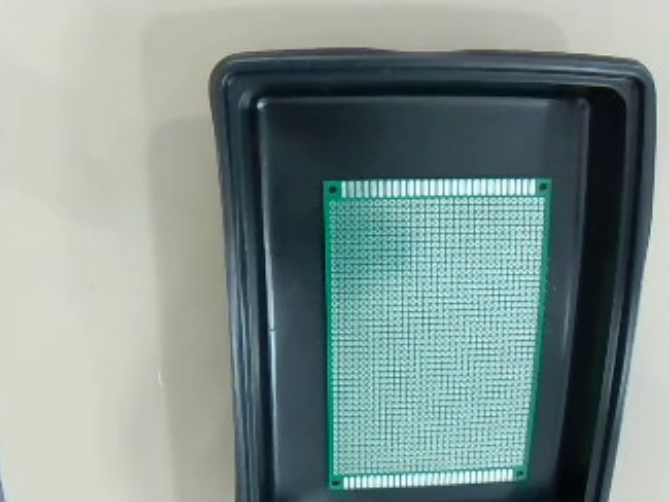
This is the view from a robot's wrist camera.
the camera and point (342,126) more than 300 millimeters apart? no
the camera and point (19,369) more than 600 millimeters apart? no
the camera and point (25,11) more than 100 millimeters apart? yes
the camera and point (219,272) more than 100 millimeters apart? yes
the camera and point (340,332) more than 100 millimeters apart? yes
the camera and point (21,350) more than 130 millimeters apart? yes
